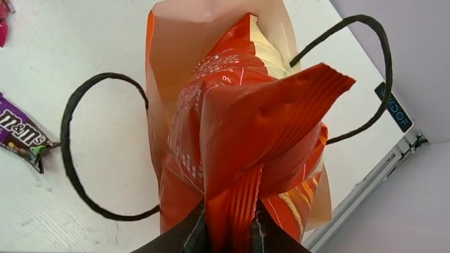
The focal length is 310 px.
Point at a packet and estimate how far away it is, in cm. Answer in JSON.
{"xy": [18, 135], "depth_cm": 40.1}
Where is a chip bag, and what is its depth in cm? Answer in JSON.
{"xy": [239, 135], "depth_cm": 11.4}
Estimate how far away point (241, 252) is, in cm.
11.9
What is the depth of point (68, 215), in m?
0.435
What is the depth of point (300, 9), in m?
0.577
